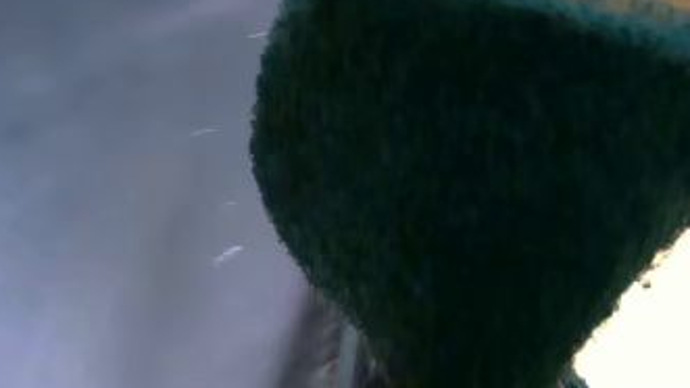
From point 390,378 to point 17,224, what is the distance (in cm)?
16.1

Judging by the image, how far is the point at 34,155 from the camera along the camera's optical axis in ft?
0.64

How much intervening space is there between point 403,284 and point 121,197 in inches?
5.56

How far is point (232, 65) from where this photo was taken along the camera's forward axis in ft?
0.56

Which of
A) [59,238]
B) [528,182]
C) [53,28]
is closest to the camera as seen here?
[528,182]

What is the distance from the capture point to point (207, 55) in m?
0.17

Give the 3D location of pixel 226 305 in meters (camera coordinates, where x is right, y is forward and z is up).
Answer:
(-0.033, 0.205, -0.031)

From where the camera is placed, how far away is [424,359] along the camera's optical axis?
0.07m

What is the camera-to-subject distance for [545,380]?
0.233 ft

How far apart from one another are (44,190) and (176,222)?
1.41 inches

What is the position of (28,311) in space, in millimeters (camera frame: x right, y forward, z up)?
(-90, 218, -33)

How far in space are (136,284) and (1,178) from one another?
4.5cm

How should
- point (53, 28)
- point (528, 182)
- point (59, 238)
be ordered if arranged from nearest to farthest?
point (528, 182)
point (53, 28)
point (59, 238)

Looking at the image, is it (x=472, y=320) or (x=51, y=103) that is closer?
(x=472, y=320)

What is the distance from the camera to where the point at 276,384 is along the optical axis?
21.5 centimetres

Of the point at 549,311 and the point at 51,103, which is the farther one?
the point at 51,103

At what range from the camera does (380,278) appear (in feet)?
0.23

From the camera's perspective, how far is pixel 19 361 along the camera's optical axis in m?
0.23

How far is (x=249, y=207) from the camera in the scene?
0.19 meters

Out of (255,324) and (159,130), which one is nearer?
(159,130)

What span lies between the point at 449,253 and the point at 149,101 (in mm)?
131

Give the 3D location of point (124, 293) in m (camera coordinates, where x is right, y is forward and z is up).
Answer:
(-0.061, 0.209, -0.027)

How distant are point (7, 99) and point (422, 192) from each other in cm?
15.5
